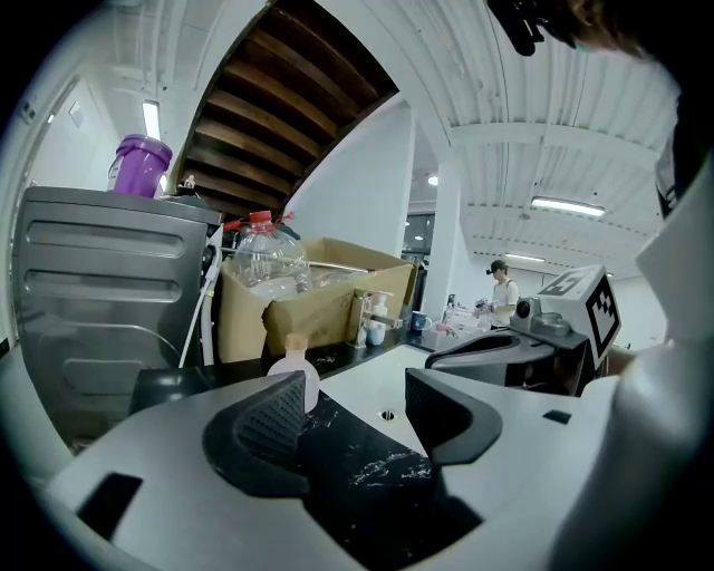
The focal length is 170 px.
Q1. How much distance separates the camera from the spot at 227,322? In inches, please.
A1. Roughly 15.7 inches from the viewpoint.

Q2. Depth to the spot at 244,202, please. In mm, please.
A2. About 1842 millimeters from the camera.

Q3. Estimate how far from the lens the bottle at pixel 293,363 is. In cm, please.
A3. Roughly 20.9 centimeters from the viewpoint.

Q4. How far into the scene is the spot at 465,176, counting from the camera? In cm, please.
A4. The camera is 211.0 centimeters from the spot at 465,176.

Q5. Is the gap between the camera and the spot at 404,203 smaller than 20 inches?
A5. no

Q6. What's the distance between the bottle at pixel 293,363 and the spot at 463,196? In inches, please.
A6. I get 147.1 inches.

